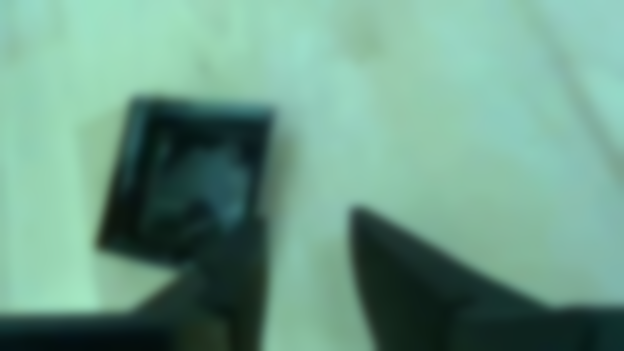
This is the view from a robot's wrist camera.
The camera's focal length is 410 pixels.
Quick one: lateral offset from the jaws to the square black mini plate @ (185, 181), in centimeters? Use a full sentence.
To be in line with the square black mini plate @ (185, 181), the fingertips should slide 4.1 centimetres left.
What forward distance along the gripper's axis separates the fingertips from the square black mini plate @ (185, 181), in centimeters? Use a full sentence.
In the gripper's forward direction, the gap from the tips to the square black mini plate @ (185, 181) measures 4.6 centimetres.
